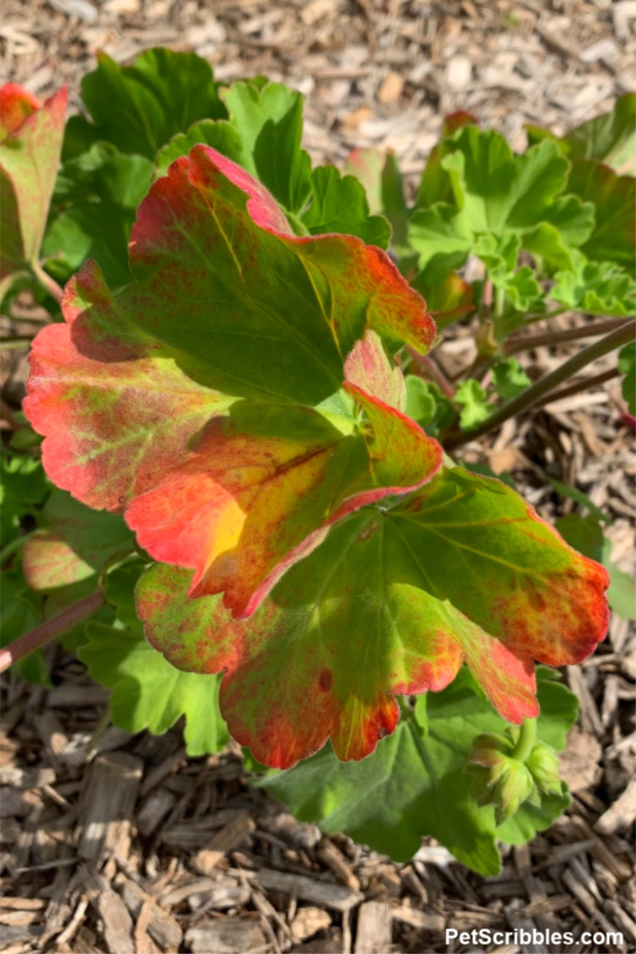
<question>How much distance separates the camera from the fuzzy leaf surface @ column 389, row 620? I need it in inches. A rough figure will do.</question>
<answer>10 in</answer>
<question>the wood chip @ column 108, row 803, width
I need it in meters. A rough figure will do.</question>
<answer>0.01 m</answer>
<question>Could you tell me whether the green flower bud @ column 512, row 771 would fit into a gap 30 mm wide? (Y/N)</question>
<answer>Y</answer>
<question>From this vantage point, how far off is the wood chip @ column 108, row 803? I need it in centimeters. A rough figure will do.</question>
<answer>31 cm</answer>
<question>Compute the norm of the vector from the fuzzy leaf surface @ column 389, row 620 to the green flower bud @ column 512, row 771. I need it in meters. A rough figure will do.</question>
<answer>0.04 m</answer>
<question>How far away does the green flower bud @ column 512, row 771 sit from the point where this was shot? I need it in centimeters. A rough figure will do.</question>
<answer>26 cm</answer>
